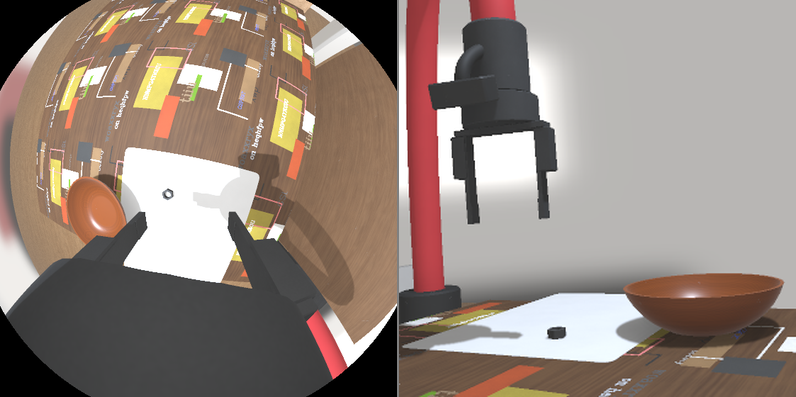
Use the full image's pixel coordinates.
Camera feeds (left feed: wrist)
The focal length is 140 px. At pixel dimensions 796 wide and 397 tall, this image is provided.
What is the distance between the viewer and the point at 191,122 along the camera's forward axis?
0.647ft

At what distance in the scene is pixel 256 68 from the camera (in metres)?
0.16

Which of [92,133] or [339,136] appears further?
[339,136]

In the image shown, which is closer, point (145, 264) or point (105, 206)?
point (105, 206)

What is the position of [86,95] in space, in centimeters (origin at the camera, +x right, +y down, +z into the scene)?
(-23.6, -21.5, 17.0)

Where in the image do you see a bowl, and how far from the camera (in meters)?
[94, 209], 0.234 meters

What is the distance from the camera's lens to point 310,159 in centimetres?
47.2

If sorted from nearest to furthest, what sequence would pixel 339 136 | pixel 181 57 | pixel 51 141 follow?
pixel 181 57 < pixel 51 141 < pixel 339 136

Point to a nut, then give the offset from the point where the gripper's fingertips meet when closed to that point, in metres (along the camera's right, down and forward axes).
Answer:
(167,197), offset (-0.041, -0.020, 0.111)

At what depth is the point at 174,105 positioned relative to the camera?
0.19 m

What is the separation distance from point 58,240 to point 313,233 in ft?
9.67

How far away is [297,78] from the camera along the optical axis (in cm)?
15.9

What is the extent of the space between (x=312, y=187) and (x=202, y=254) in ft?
1.72

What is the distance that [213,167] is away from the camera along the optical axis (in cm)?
21.7

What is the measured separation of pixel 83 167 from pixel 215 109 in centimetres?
27.4

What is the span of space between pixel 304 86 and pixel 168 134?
0.984 ft

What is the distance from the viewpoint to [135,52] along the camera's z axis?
0.15 m

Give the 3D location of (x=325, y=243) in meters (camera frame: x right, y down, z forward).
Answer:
(0.431, 0.152, 0.320)

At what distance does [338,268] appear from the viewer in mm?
232
